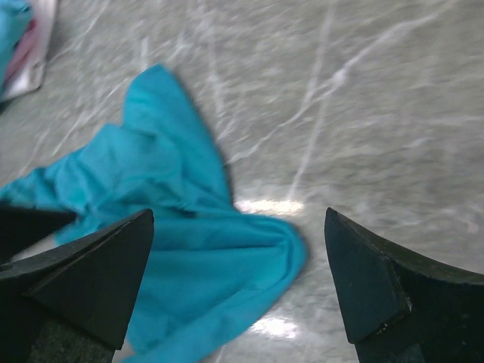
The sideways correction needed to align the end effector with the cloth at (222, 264) is 2 centimetres to the left.
The cloth at (222, 264) appears at a camera distance of 29 centimetres.
